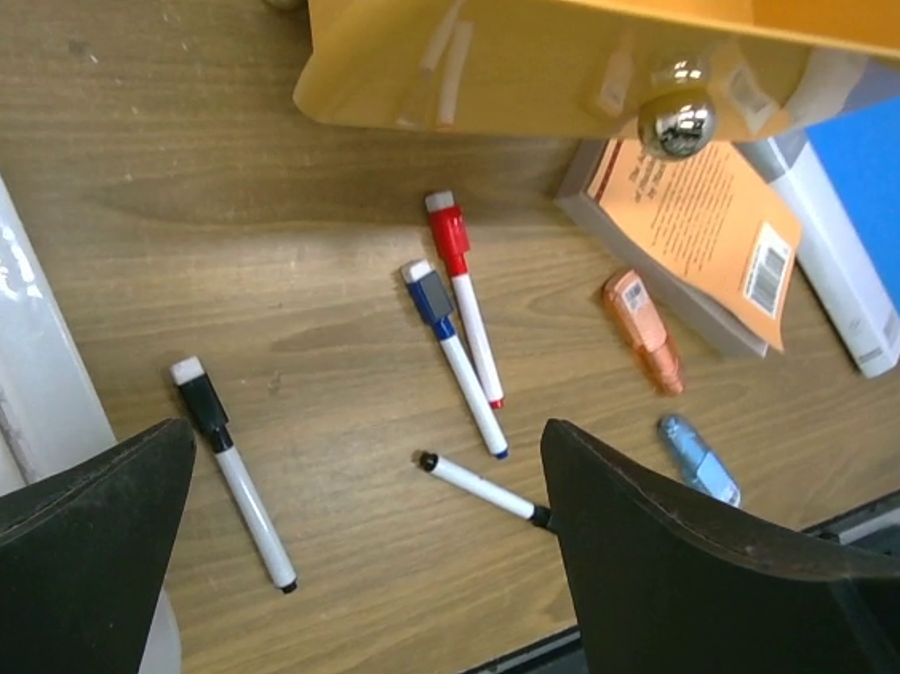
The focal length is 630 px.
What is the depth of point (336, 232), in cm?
29.1
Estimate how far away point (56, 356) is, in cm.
14.8
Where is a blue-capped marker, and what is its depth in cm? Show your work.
Location: (422, 280)
Opposite edges: (414, 262), (504, 458)
Size in the image = sqrt((504 - 414)^2 + (458 - 262)^2) = 216 px
Real size ≈ 11.2 cm
Distance = focal length * real size / size in the image = 630 * 11.2 / 216 = 32.7 cm
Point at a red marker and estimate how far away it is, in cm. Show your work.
Location: (443, 211)
Opposite edges: (439, 192), (493, 407)
Size in the image = sqrt((493 - 439)^2 + (407 - 192)^2) = 222 px
Real size ≈ 11.2 cm
Distance = focal length * real size / size in the image = 630 * 11.2 / 222 = 31.8 cm
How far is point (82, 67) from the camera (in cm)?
24.3
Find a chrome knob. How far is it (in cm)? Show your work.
Location: (678, 123)
Opposite edges: (668, 95), (688, 157)
Size in the image = sqrt((688 - 668)^2 + (157 - 95)^2) = 65 px
Real size ≈ 2.0 cm
Distance = focal length * real size / size in the image = 630 * 2.0 / 65 = 19.4 cm
